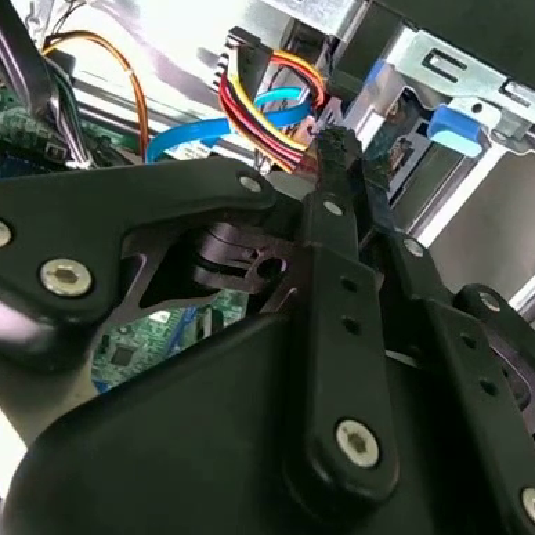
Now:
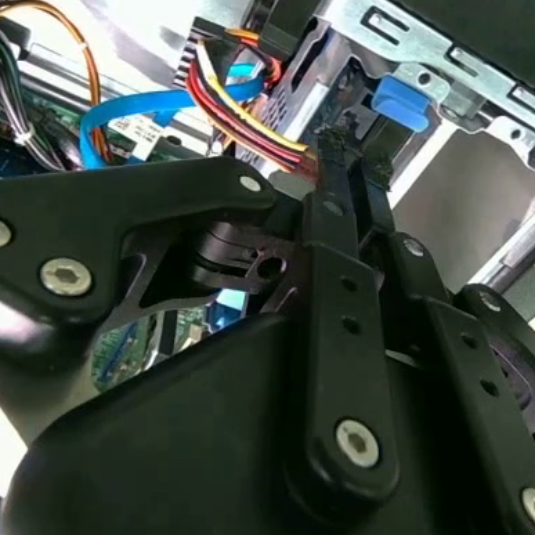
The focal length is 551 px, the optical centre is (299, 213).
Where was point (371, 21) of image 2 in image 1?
[431, 62]
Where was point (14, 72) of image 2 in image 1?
[73, 104]
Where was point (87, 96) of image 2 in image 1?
[134, 118]
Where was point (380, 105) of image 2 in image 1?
[436, 134]
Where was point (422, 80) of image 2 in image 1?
[475, 109]
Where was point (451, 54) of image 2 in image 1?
[505, 88]
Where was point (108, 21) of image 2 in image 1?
[150, 46]
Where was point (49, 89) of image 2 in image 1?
[95, 112]
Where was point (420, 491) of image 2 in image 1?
on the gripper
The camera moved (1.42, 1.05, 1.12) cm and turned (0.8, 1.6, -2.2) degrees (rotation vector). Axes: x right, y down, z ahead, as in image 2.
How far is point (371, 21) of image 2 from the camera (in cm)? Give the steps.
In image 1: (431, 62)
Lens distortion: small
Without the rotation = (431, 62) rotated by (-0.8, -1.6, 2.2) degrees = (420, 76)
Disparity in y = 76 - 21 = 55 px
Pixels from centre = 76 - 213 = -137 px
Depth = (focal length * move down - pixels from centre * move ahead) / disparity = (551 * 1.05 - (-137) * 1.12) / 55 = (578.55 - (-153.44)) / 55 = 731.99 / 55 = 13.3 cm
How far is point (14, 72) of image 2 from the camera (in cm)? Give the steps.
In image 1: (73, 104)
Lens distortion: small
Without the rotation = (73, 104) rotated by (-0.8, -1.6, 2.2) degrees = (60, 102)
Disparity in x = 60 - 14 = 46 px
Pixels from centre = 60 - 299 = -239 px
Depth = (focal length * move right - pixels from centre * move ahead) / disparity = (551 * 1.42 - (-239) * 1.12) / 46 = (782.42 - (-267.68)) / 46 = 1050.1 / 46 = 22.8 cm
